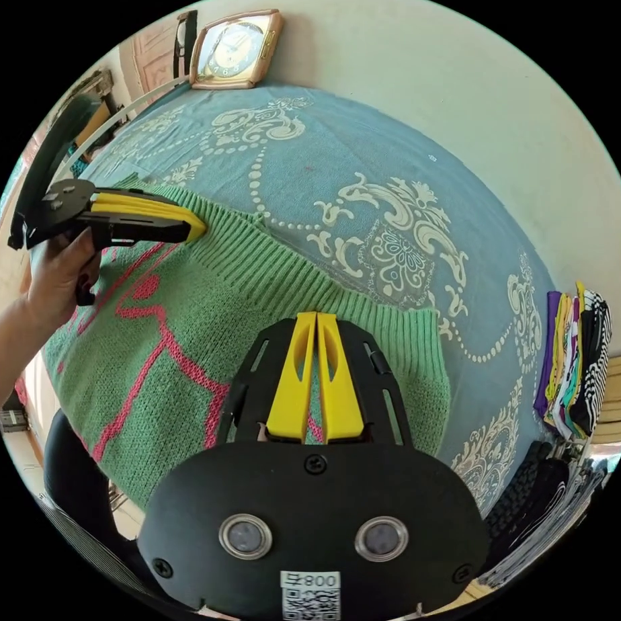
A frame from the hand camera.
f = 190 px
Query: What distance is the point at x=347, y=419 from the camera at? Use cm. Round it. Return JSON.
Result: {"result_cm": 6}
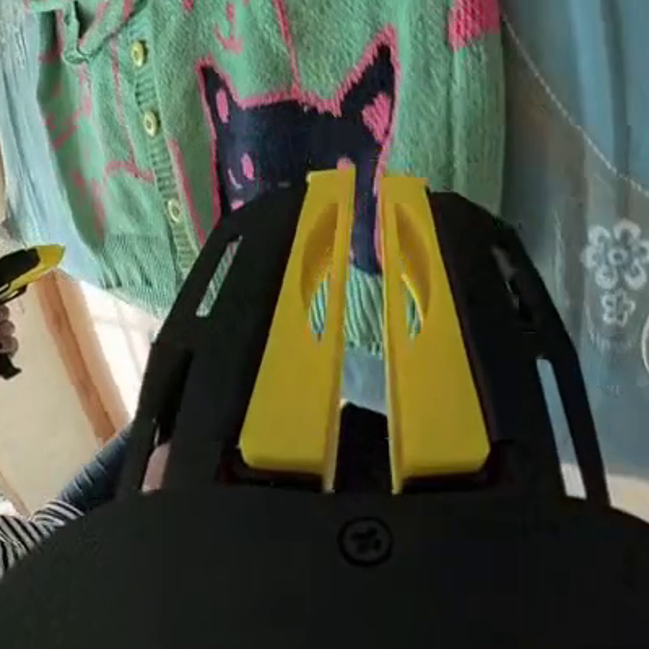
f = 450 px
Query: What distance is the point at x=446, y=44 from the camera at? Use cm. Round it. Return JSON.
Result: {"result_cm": 17}
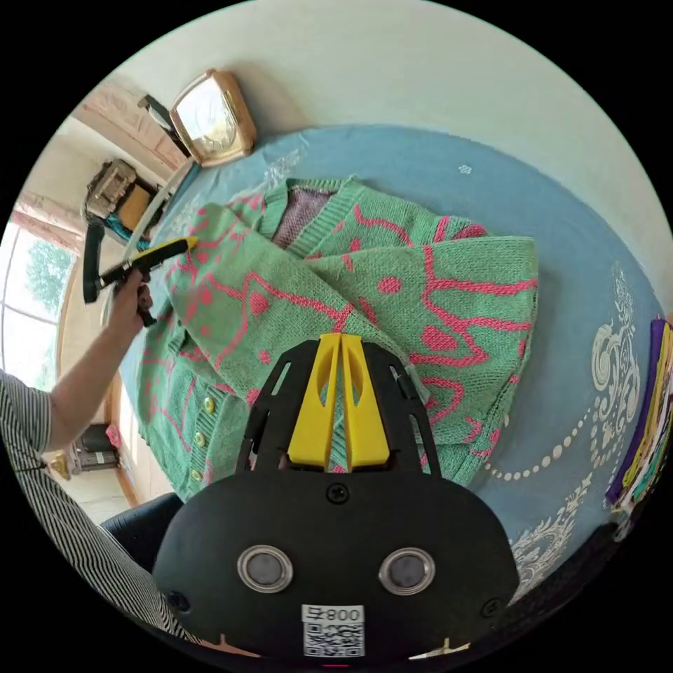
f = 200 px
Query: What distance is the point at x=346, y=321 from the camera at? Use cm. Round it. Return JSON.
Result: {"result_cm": 18}
